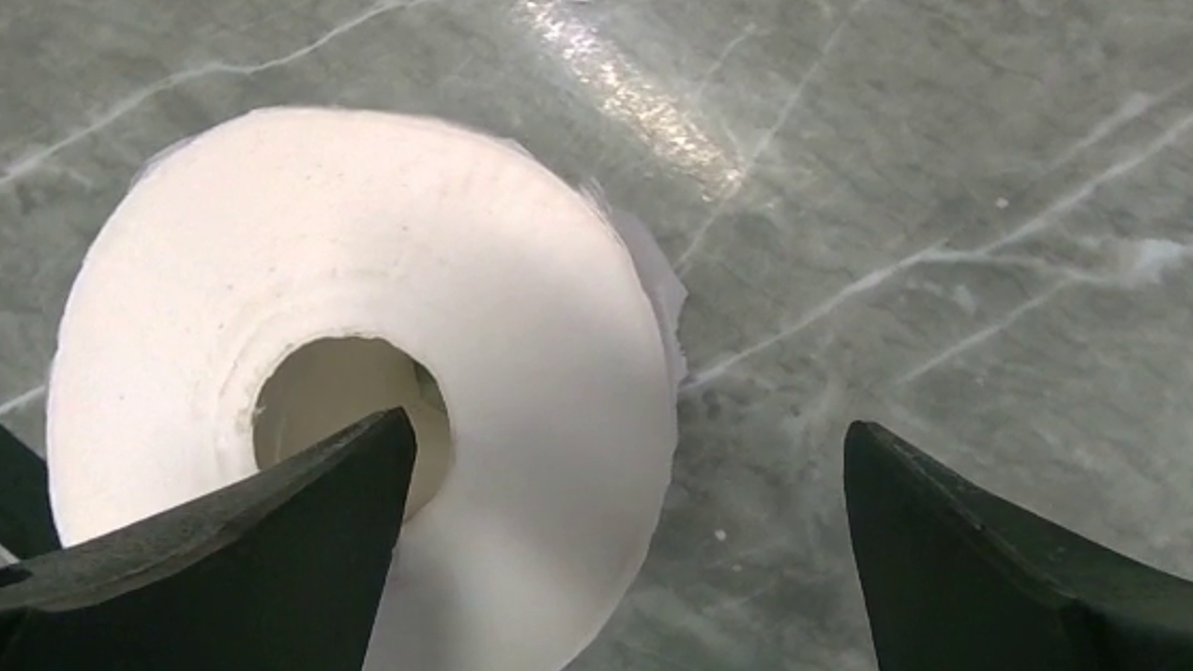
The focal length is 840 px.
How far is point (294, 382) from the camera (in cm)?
14.3
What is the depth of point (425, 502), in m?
0.148
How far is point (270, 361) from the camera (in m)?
0.141
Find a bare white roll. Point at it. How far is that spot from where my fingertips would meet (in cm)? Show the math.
Where the fingertips would meet: at (623, 437), depth ≈ 14.9 cm
Bare white roll: at (348, 234), depth ≈ 13.9 cm
Ahead = object depth - fingertip depth = 13.9 - 14.9 = -1.0 cm
Right of the fingertips ≈ -4.6 cm
Down from the fingertips ≈ -3.5 cm
Total distance = √(ahead² + right² + down²) = √((-1.0)² + (-4.6)² + (-3.5)²) = 5.9 cm
